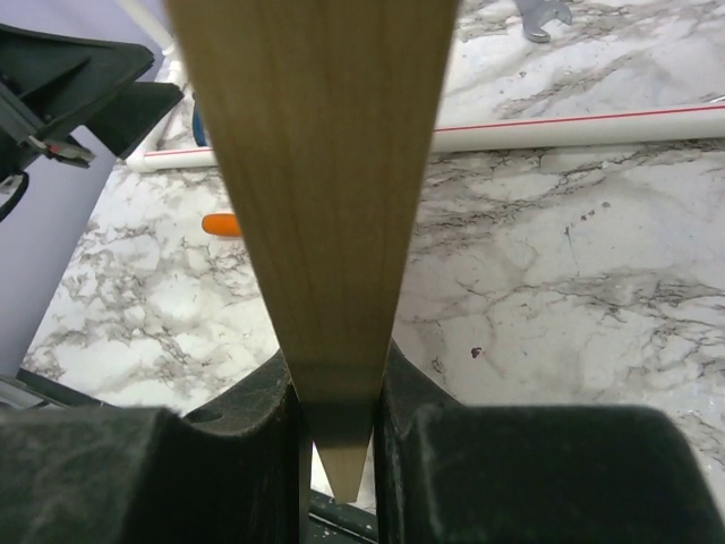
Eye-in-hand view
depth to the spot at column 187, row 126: 26 in
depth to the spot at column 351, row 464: 6 in
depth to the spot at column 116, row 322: 23 in
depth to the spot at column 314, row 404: 4 in
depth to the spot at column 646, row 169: 14 in
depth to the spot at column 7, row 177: 12 in
